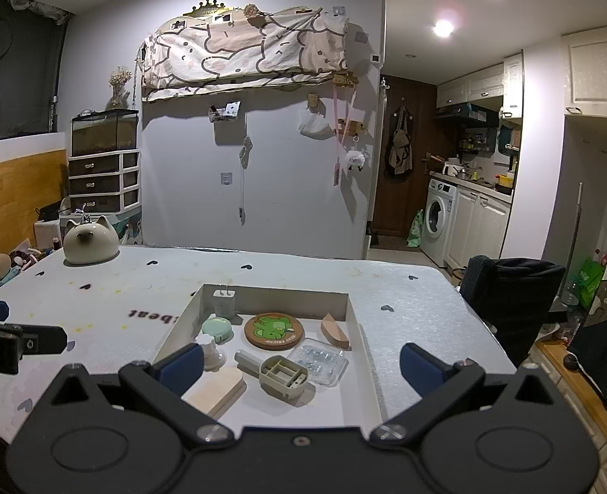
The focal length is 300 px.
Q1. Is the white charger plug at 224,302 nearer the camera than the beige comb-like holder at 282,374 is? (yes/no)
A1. no

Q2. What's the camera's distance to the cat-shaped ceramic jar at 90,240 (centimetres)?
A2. 67.4

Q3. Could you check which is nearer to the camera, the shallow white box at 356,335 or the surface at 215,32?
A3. shallow white box at 356,335

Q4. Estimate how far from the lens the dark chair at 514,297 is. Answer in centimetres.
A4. 64.7

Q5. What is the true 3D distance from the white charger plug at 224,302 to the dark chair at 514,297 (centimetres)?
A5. 70.0

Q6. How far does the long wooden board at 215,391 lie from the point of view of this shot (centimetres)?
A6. 33.6

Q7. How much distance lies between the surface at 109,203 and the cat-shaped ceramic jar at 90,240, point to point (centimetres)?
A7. 62.0

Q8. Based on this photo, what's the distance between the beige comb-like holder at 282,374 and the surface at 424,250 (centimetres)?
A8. 310.6

